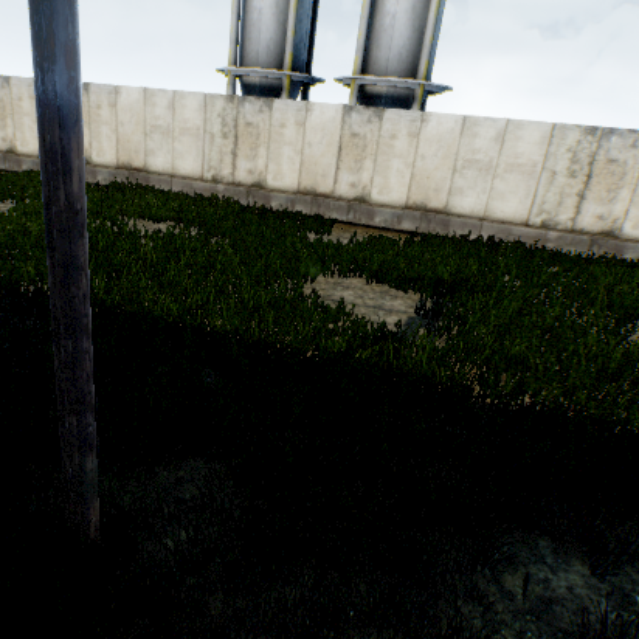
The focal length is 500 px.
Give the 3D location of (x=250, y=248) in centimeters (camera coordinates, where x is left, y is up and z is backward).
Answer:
(164, 165, -1145)

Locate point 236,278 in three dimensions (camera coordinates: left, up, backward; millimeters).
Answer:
(1720, 848, -10019)

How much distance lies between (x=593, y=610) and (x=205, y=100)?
1735cm

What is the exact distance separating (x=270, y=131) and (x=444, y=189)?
19.9 feet

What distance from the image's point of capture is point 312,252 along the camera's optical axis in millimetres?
11702

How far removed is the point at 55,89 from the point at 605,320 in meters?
10.0

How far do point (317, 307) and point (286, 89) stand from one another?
55.2 feet

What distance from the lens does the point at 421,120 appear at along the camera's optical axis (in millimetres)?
15612

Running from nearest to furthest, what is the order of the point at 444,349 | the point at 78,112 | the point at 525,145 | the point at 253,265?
the point at 78,112 < the point at 444,349 < the point at 253,265 < the point at 525,145

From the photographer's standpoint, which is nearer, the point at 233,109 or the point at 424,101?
the point at 233,109

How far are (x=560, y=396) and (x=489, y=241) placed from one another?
1004 cm

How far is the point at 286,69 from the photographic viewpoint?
70.9ft

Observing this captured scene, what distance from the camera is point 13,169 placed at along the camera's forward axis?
1963 centimetres

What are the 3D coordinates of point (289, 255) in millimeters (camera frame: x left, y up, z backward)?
(723, 1479, -11311)

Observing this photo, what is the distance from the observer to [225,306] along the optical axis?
7.62m

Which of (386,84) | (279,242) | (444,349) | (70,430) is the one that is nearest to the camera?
(70,430)

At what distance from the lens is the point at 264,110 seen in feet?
54.3

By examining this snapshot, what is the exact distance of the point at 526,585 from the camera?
370 cm

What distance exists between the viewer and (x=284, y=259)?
35.8ft

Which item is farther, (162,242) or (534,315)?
(162,242)

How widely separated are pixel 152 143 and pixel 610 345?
52.7 ft

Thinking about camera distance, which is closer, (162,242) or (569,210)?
(162,242)

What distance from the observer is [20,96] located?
18507 mm
